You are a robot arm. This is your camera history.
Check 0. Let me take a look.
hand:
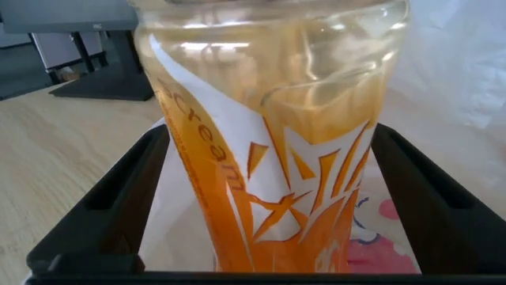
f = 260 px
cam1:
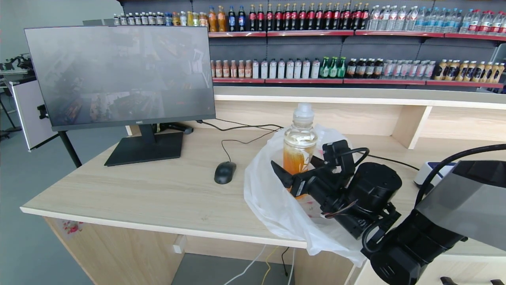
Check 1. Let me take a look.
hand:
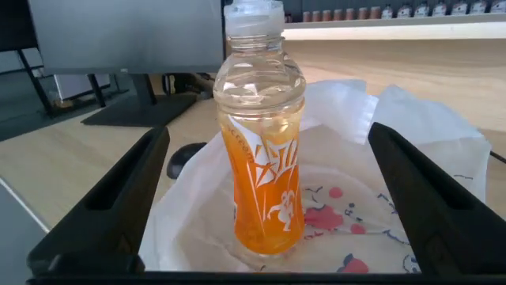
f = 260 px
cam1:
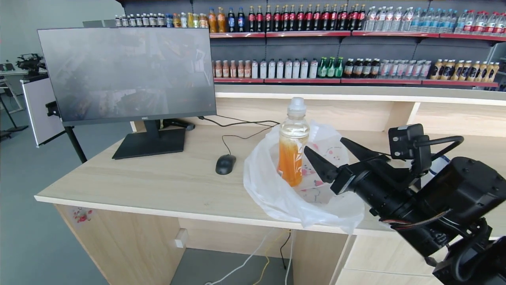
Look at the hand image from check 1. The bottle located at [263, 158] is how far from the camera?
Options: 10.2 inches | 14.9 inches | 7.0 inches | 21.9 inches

7.0 inches

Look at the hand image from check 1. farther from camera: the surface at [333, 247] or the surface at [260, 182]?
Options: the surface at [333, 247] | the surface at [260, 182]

the surface at [333, 247]

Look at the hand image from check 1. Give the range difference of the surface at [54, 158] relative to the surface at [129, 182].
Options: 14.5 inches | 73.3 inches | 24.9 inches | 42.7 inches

14.5 inches

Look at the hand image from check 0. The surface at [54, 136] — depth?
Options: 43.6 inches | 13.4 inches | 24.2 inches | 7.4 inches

13.4 inches

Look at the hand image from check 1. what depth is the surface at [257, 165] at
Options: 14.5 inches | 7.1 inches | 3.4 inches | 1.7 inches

7.1 inches

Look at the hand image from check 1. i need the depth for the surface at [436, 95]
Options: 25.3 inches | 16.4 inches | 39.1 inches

16.4 inches

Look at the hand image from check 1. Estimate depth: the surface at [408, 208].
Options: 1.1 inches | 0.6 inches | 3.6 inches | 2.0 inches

3.6 inches

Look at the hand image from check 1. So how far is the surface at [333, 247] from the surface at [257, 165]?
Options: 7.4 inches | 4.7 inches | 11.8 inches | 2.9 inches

4.7 inches

